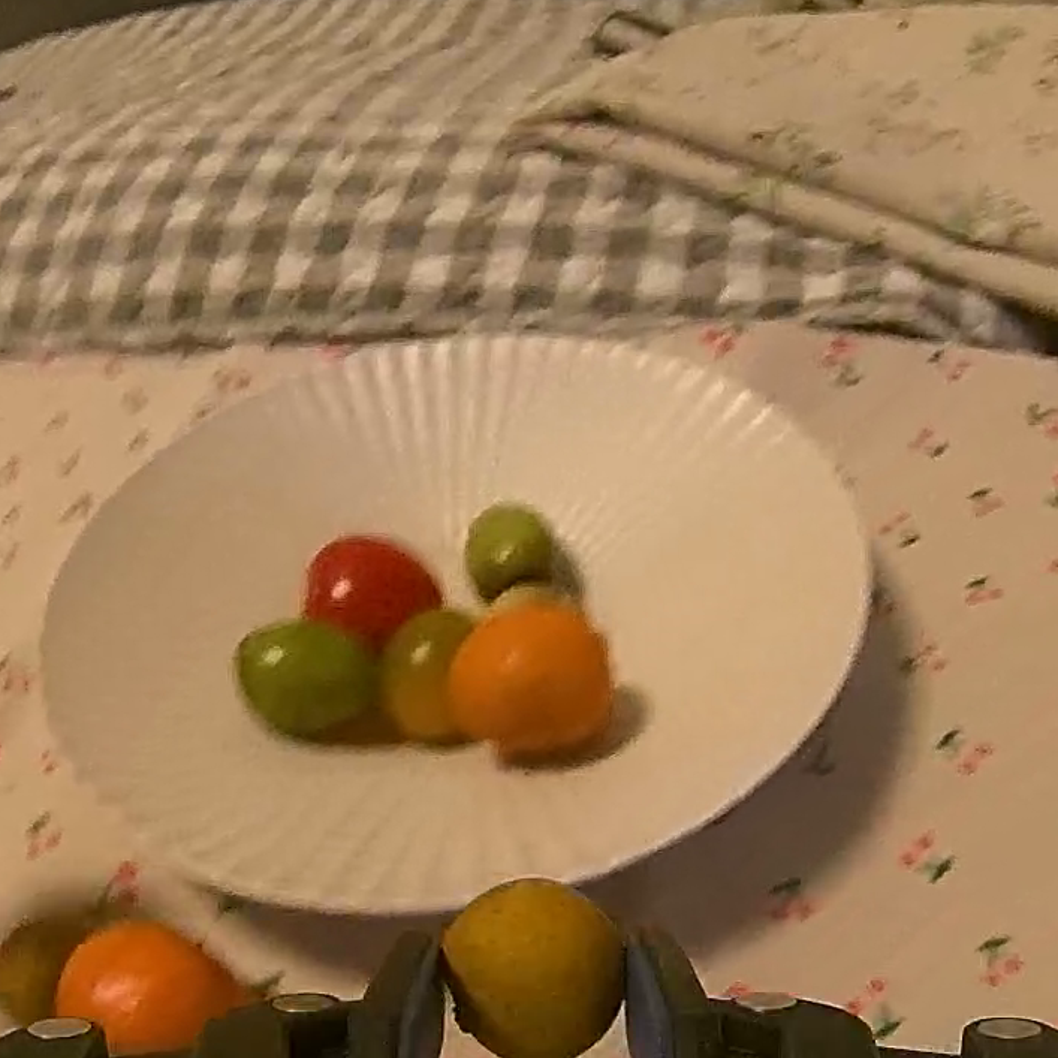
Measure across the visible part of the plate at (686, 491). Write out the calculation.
Real span ≈ 20.6 cm
Opposite edges: (47, 709), (863, 534)
Span in pixels = √((863 - 47)² + (709 - 534)²) = 835 px
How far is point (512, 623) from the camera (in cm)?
24.9
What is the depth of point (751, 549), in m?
0.29
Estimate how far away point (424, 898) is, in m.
0.21
